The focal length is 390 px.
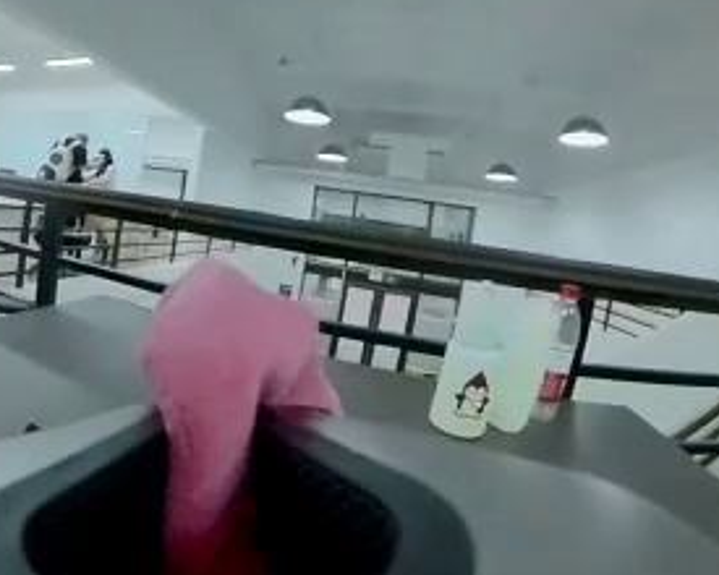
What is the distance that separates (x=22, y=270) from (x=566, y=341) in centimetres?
320.3

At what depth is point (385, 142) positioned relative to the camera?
6615 mm

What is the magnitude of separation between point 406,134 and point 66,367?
6631 mm

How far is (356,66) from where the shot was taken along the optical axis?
4841mm

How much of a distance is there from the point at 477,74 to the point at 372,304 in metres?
4.915

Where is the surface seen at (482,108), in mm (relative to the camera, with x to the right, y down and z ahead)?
(2035, -2659, 5932)

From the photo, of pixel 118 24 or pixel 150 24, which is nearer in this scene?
pixel 118 24

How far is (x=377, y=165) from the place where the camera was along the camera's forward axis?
6818mm

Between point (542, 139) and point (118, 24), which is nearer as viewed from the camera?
point (118, 24)

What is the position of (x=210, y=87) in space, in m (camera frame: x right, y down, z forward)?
(-1.945, -2.772, 4.688)

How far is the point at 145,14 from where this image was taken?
271.1cm

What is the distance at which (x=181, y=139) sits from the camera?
16.628 ft

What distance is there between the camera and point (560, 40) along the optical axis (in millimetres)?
3856

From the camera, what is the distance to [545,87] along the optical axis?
16.399ft

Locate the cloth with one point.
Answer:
[223, 409]

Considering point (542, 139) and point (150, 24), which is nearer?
point (150, 24)

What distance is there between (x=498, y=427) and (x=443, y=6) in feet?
13.724

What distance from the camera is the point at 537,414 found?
69.5 centimetres
